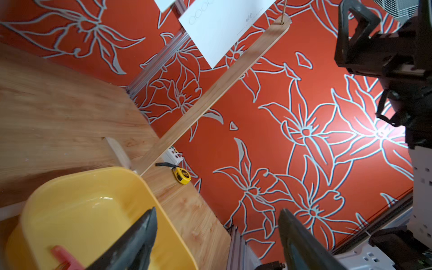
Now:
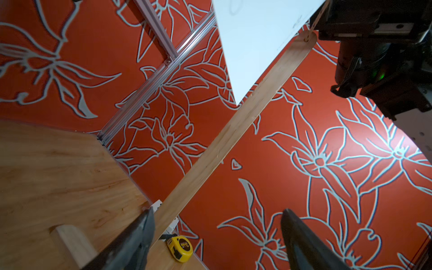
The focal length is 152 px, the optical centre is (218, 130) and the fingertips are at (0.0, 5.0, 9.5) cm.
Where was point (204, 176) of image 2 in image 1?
[194, 116]
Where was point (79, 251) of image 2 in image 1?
[118, 152]
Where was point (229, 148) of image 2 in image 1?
[214, 100]
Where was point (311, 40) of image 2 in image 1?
[287, 22]
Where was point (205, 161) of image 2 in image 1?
[196, 107]
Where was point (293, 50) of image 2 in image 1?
[269, 30]
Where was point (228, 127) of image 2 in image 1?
[215, 85]
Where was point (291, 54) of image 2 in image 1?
[268, 34]
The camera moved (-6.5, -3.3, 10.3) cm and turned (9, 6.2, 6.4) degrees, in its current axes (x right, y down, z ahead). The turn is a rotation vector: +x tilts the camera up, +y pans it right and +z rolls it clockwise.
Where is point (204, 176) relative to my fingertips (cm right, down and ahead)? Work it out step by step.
Same point in image 1: (194, 116)
Lens distortion: small, but non-square pixels can throw off triangulation
Estimated depth ≈ 21.3 cm
Right of the camera ≈ -1.9 cm
Down from the camera ≈ 6.1 cm
From the fingertips = (right, down, depth) − fingertips = (-1.9, 6.1, 21.3) − (0.0, 5.0, 9.5) = (-1.9, 1.1, 11.8) cm
Is that point where the fingertips would close? no
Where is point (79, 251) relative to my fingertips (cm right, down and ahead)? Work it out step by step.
Same point in image 1: (118, 152)
Lens distortion: small, but non-square pixels can throw off triangulation
Estimated depth ≈ 22.3 cm
Right of the camera ≈ -20.6 cm
Down from the camera ≈ 16.7 cm
From the fingertips = (right, down, depth) − fingertips = (-20.6, 16.7, 22.3) − (0.0, 5.0, 9.5) = (-20.6, 11.7, 12.8) cm
Is that point where the fingertips would close? no
